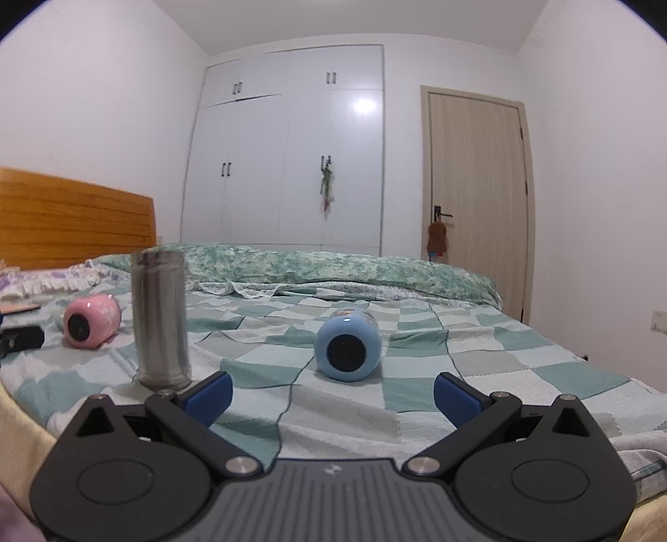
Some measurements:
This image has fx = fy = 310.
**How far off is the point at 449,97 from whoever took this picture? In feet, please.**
6.6 ft

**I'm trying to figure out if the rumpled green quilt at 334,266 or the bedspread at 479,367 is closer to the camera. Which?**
the bedspread

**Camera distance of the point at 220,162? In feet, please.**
7.7 ft

